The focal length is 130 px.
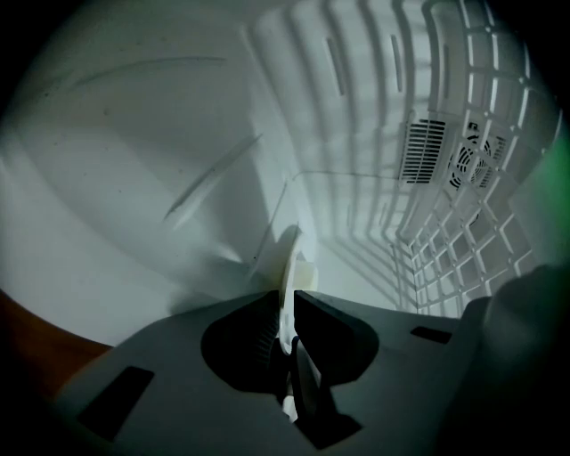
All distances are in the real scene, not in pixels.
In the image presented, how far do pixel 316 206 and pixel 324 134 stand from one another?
0.11m

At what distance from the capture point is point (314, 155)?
0.16 m

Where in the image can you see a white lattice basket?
(463, 240)

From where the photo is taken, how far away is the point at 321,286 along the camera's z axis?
0.23 meters

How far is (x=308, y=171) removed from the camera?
177 millimetres

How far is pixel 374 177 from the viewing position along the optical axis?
161mm

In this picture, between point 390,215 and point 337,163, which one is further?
point 390,215

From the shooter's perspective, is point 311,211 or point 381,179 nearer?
point 381,179

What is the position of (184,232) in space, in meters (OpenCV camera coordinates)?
(-0.051, 0.002, 0.058)

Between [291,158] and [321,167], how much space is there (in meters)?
0.04

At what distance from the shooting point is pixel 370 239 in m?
0.25

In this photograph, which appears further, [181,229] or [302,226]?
[302,226]

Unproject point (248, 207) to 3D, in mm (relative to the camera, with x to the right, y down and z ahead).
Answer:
(-30, -15, 102)

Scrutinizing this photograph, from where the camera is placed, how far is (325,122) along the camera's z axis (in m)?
0.13

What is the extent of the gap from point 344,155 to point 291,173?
0.07 metres

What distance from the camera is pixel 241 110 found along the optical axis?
0.280 ft

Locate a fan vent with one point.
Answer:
[470, 164]

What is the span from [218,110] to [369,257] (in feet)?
0.98

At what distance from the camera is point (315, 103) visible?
0.11 m
